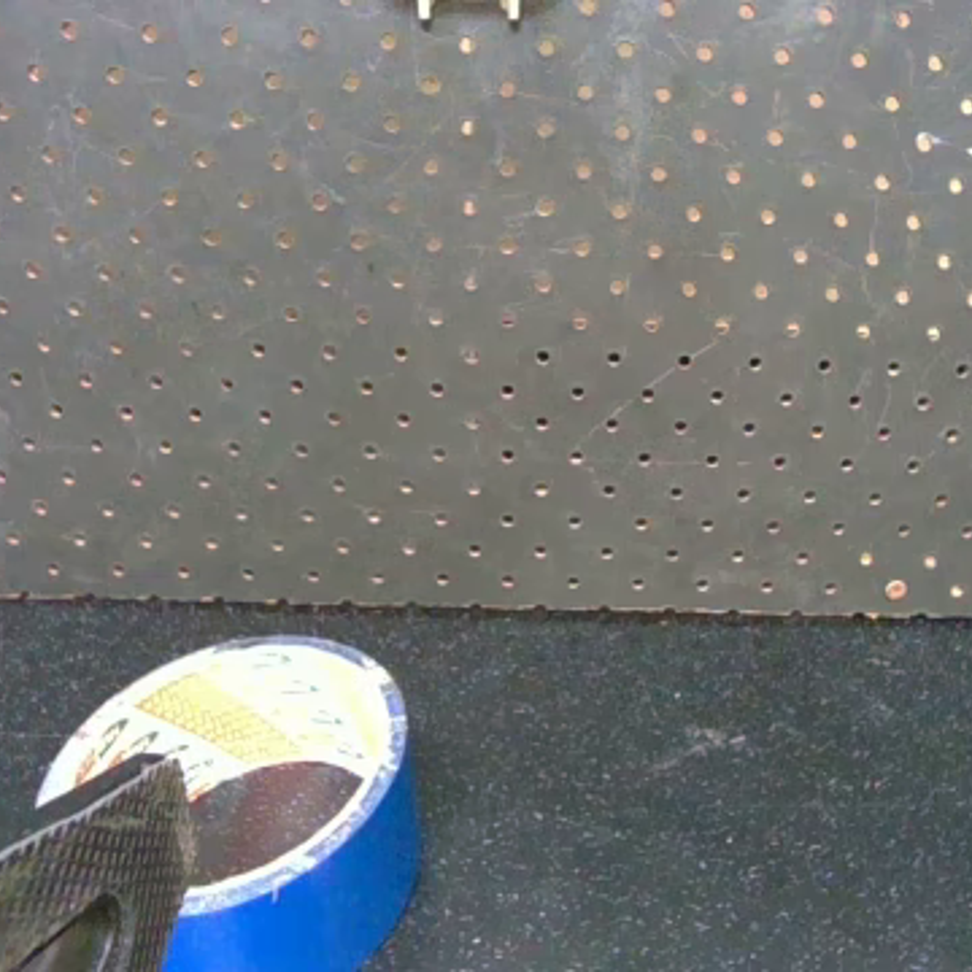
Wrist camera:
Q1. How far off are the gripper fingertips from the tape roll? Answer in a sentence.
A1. Right now, the tape roll is 209 millimetres from the gripper tips.

